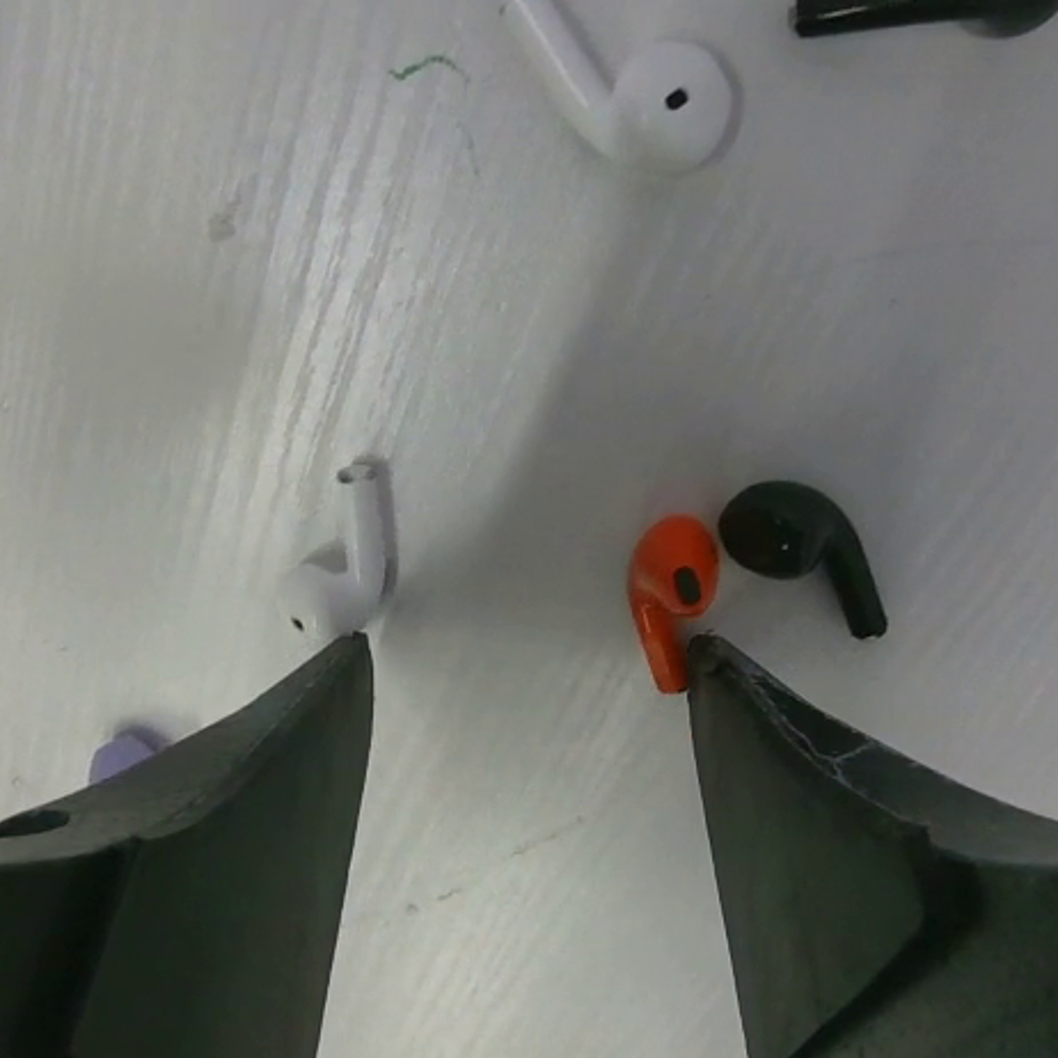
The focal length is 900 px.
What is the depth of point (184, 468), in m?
0.151
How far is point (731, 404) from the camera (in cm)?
13.4
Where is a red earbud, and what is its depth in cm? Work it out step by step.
Pixel: (674, 559)
Edges: (630, 604), (708, 604)
Apparent size = 708 - 630 = 78 px
Real size ~ 1.3 cm
Distance from the camera = focal length * real size / apparent size = 900 * 1.3 / 78 = 15.0 cm
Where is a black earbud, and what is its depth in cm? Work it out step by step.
Pixel: (782, 527)
Edges: (733, 499), (875, 588)
Apparent size = sqrt((875 - 733)**2 + (588 - 499)**2) = 168 px
Real size ~ 2.6 cm
Distance from the camera = focal length * real size / apparent size = 900 * 2.6 / 168 = 13.9 cm
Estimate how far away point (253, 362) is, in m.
0.142
